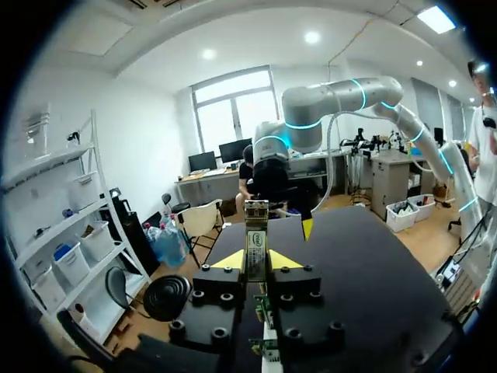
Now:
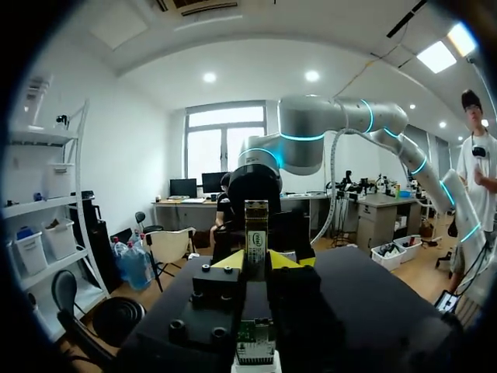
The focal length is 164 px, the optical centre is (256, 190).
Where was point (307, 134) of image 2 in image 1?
[306, 123]
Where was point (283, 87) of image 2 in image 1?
[285, 51]
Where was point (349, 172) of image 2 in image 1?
[360, 129]
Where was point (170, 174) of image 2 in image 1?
[187, 151]
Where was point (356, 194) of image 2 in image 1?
[369, 151]
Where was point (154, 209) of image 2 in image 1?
[178, 187]
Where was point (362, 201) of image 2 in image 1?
[375, 158]
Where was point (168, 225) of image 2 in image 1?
[194, 200]
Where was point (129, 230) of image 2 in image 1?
[158, 213]
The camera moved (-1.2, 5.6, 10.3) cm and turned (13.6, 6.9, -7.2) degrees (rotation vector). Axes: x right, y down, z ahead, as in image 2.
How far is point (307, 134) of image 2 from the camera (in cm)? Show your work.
Match in image 1: (306, 123)
Lens distortion: too large to triangulate
Depth ≈ 29.1 cm
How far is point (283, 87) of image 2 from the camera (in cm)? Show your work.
Match in image 1: (285, 51)
Lens distortion: too large to triangulate
Depth ≈ 238.9 cm
